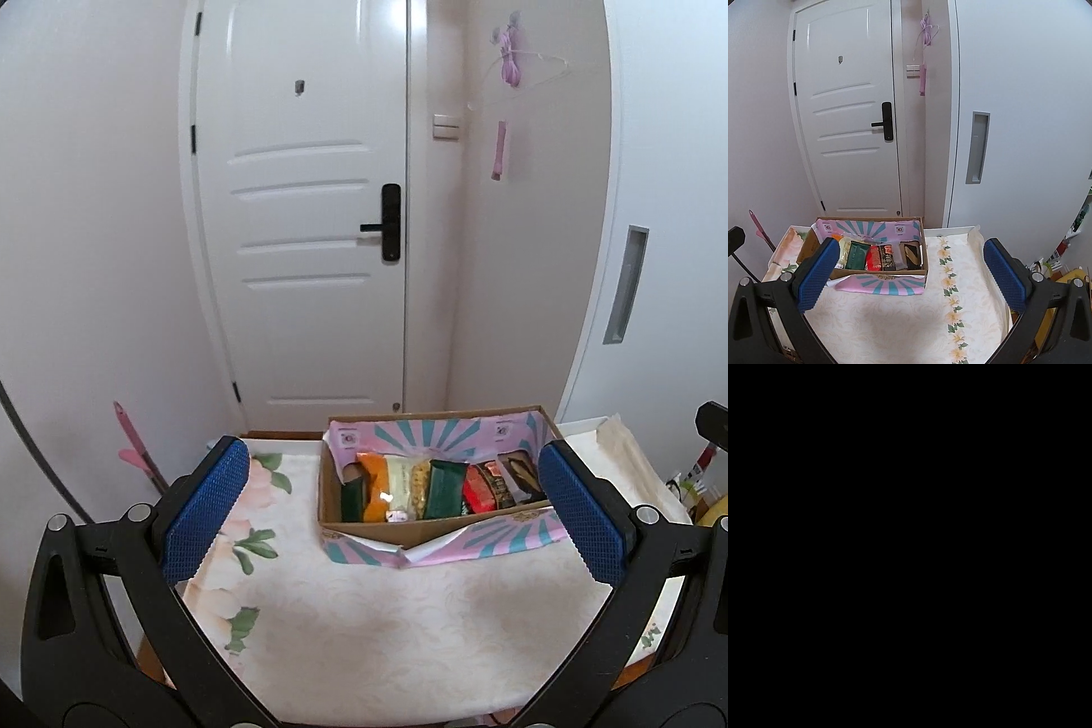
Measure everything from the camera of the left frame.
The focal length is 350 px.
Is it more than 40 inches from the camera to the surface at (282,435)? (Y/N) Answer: Y
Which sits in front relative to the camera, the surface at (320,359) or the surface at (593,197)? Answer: surface at (593,197)
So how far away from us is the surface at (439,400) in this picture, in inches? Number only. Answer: 60.9
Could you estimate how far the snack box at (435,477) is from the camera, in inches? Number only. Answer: 15.9
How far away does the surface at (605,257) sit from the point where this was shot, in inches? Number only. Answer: 15.2
